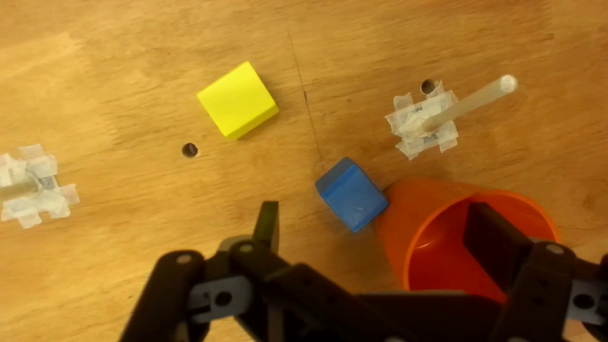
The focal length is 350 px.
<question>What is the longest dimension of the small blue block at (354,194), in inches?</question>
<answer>1.6 inches</answer>
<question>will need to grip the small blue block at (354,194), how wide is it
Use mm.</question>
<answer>28 millimeters</answer>
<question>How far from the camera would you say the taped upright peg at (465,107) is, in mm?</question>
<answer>167 millimeters</answer>
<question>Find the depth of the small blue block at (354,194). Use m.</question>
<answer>0.205 meters</answer>
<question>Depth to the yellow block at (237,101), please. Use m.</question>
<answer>0.190 meters</answer>
